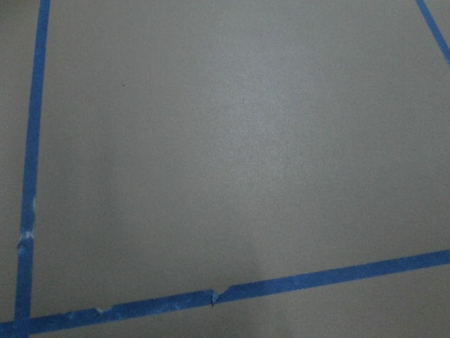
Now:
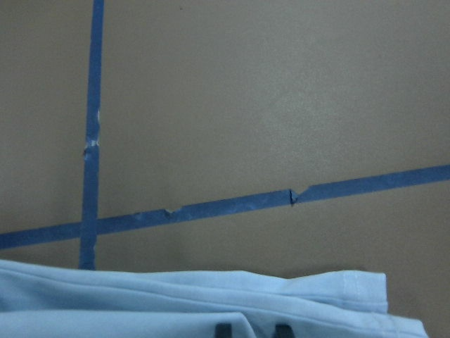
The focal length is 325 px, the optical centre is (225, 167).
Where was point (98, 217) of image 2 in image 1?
[30, 316]
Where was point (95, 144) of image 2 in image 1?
[30, 236]
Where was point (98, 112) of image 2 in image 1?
[34, 200]
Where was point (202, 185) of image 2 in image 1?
[133, 284]
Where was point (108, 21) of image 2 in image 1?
[48, 92]
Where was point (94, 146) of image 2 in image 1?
[29, 238]
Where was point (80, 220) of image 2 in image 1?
[13, 319]
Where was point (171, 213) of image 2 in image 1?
[101, 312]
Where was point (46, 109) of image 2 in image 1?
out of view
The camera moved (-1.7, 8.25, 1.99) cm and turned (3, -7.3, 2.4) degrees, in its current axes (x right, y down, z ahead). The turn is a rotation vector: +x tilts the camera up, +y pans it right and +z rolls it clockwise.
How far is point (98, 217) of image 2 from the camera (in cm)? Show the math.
Match in image 1: (30, 316)
Lens distortion: small
Without the rotation = (30, 316) rotated by (-3, 7.3, -2.4) degrees = (85, 334)
Shift in y = 334 - 217 = 117 px
Pixels from centre = 334 - 167 = 167 px
Depth = (focal length · move down - pixels from centre · move ahead) / shift = (325 · 8.25 - 167 · 1.99) / 117 = (2681.25 - 332.33) / 117 = 2348.92 / 117 = 20.1 cm
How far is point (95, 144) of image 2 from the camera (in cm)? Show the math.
Match in image 1: (30, 236)
Lens distortion: small
Without the rotation = (30, 236) rotated by (-3, 7.3, -2.4) degrees = (84, 256)
Shift in y = 256 - 144 = 112 px
Pixels from centre = 256 - 167 = 89 px
Depth = (focal length · move down - pixels from centre · move ahead) / shift = (325 · 8.25 - 89 · 1.99) / 112 = (2681.25 - 177.11) / 112 = 2504.14 / 112 = 22.4 cm
